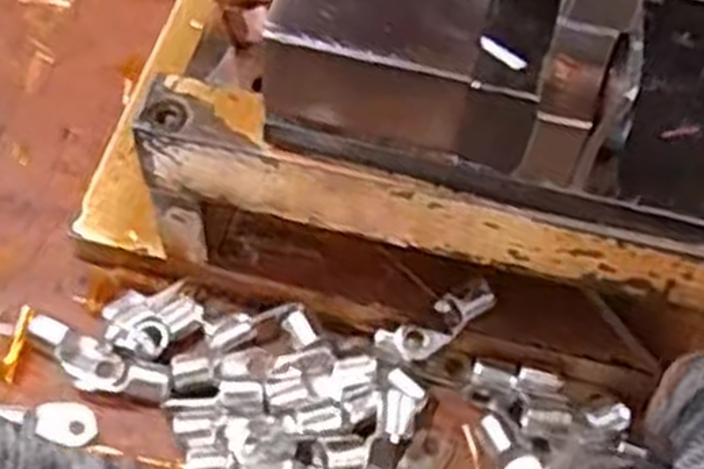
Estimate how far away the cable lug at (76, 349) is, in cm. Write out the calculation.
Edges: (27, 324), (119, 386)
Physical size ≈ 3.4 cm
Size in pixels = sqrt((119 - 27)^2 + (386 - 324)^2) = 111 px
Focal length ≈ 1050 px
Depth = focal length * physical size / size in pixels = 1050 * 3.4 / 111 = 32.2 cm
